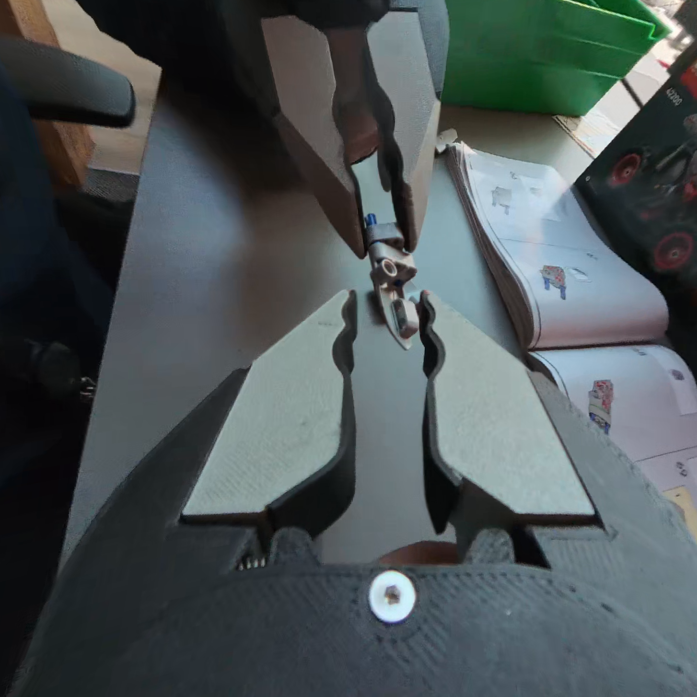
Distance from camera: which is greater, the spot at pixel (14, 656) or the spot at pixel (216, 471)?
spot at pixel (14, 656)
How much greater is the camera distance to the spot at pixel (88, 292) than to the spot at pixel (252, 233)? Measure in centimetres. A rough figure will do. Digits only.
4
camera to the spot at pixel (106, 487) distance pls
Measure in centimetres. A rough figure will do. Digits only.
16
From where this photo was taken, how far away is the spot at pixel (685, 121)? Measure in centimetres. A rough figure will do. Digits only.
26
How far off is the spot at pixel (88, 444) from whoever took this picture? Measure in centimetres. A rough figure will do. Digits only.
16
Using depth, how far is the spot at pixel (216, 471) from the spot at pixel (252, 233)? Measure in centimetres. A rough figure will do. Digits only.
18
